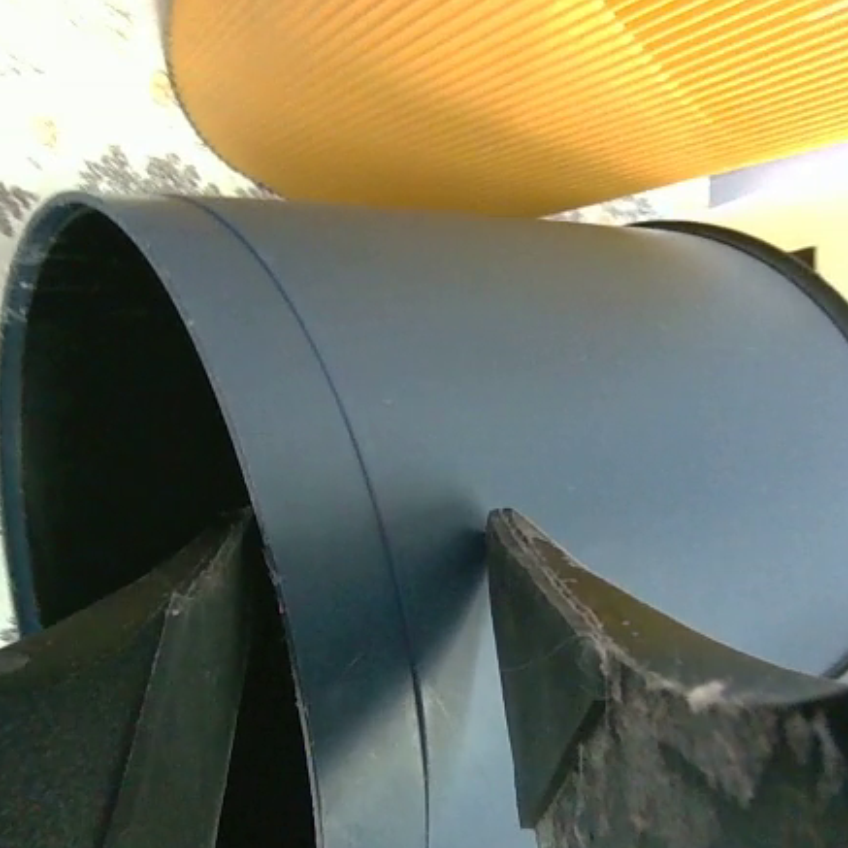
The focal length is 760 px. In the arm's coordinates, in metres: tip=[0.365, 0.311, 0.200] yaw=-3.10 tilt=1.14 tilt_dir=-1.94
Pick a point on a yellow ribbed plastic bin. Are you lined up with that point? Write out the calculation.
Yellow ribbed plastic bin: pixel (480, 84)
Where the gripper would land, going straight down: (370, 526)
Offset right in the image ≈ 0.083 m
Offset up in the image ≈ 0.145 m
Image right, in the arm's axes = (cos(yaw), sin(yaw)) = (cos(-3.10), sin(-3.10)) = (-0.999, -0.042)
Image up, in the arm's axes = (-sin(yaw), cos(yaw)) = (0.042, -0.999)
Move = offset right · image right + offset up · image up = 0.083 · (-0.999, -0.042) + 0.145 · (0.042, -0.999) = (-0.077, -0.148) m
New position = tip + move = (0.365, 0.311) + (-0.077, -0.148) = (0.288, 0.163) m
Length of the move = √((-0.077)² + (-0.148)²) = 0.167 m
Lined up (within 0.02 m)? 0.167 ≥ 0.02, so no
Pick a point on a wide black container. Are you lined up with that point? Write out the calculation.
Wide black container: pixel (377, 379)
Where the gripper would land, going straight down: (370, 526)
Offset right in the image ≈ -0.008 m
Offset up in the image ≈ 0.027 m
Image right, in the arm's axes = (cos(yaw), sin(yaw)) = (cos(-3.10), sin(-3.10)) = (-0.999, -0.042)
Image up, in the arm's axes = (-sin(yaw), cos(yaw)) = (0.042, -0.999)
Move = offset right · image right + offset up · image up = -0.008 · (-0.999, -0.042) + 0.027 · (0.042, -0.999) = (0.009, -0.027) m
New position = tip + move = (0.365, 0.311) + (0.009, -0.027) = (0.374, 0.284) m
Length of the move = √(0.009² + (-0.027)²) = 0.028 m
Lined up (within 0.02 m)? 0.028 ≥ 0.02, so no
